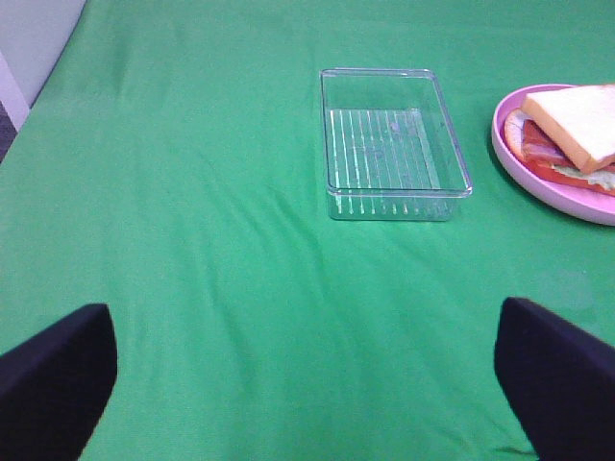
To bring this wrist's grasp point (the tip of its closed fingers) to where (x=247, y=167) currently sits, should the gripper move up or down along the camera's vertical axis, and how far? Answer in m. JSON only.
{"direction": "up", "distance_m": 0.077}

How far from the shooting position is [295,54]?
2.131 ft

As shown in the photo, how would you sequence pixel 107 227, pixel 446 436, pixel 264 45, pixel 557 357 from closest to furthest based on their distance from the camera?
pixel 557 357 < pixel 446 436 < pixel 107 227 < pixel 264 45

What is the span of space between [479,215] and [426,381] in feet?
0.61

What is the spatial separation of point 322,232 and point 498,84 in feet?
1.14

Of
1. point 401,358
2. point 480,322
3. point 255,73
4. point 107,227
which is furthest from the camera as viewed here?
point 255,73

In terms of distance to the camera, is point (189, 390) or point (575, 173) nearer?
point (189, 390)

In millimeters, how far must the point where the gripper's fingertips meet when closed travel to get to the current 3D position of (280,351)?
271

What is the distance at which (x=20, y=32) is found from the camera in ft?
1.75

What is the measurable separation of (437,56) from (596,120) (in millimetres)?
235

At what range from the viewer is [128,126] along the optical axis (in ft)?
1.77

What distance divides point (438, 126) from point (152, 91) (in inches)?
13.50

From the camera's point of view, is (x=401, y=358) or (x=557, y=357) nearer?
(x=557, y=357)

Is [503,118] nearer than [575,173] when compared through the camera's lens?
No

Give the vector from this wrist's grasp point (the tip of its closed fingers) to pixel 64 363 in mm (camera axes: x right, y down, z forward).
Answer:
(-48, -1, -24)

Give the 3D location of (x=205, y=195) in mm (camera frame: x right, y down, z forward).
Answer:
(-101, -14, 479)

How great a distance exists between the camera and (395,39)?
685mm

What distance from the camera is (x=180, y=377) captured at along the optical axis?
1.187 feet

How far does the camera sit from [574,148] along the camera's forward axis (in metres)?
0.49

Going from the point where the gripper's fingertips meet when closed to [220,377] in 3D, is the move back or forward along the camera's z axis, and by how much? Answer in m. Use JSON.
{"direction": "forward", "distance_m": 0.242}

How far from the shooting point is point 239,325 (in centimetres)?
39.1

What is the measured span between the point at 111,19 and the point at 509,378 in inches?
28.51

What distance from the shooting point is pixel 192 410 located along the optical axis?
34.8cm

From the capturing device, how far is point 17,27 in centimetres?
52.9

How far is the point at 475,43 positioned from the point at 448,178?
304 mm

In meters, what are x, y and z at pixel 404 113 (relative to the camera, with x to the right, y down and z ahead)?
(0.120, -0.116, 0.578)

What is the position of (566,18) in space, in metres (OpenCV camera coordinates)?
(0.407, -0.298, 0.747)
